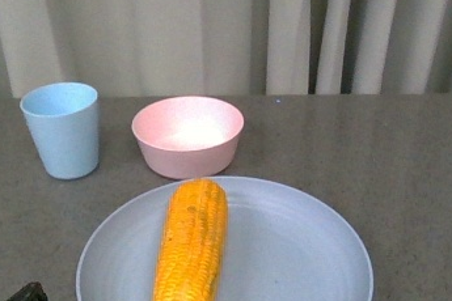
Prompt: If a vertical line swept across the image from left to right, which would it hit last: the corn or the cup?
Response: the corn

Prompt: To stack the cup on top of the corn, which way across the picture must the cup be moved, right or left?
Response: right

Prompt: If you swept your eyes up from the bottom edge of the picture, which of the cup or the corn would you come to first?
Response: the corn

